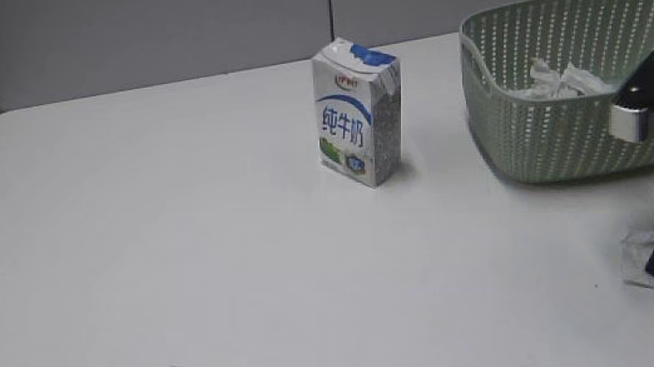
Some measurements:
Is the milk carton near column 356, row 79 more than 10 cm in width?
nope
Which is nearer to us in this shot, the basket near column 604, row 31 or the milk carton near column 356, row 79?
It looks like the milk carton is nearer.
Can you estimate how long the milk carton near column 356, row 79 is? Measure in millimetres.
It's 113 mm long.
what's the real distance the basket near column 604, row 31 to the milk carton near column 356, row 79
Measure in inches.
The distance is about 11.1 in.
